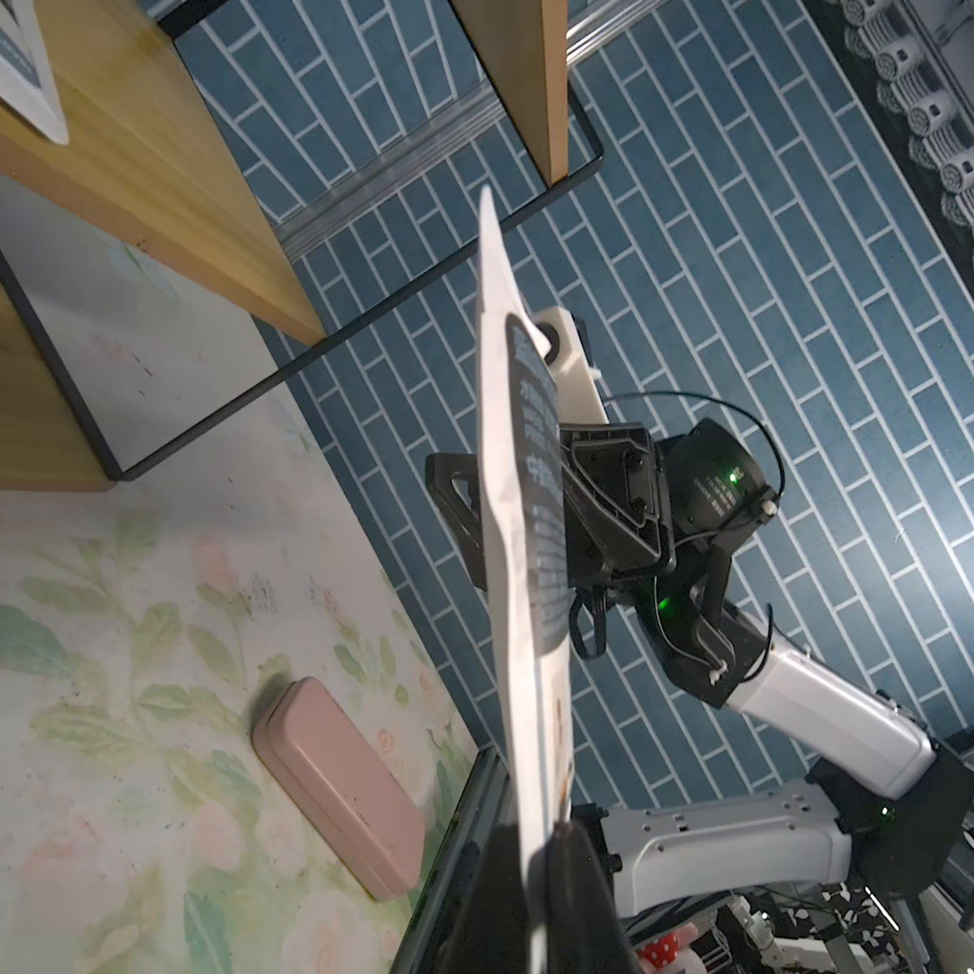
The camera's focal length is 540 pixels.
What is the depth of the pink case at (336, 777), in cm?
38.8
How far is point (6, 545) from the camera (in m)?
0.276
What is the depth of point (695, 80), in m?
0.723
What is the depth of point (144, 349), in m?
0.458
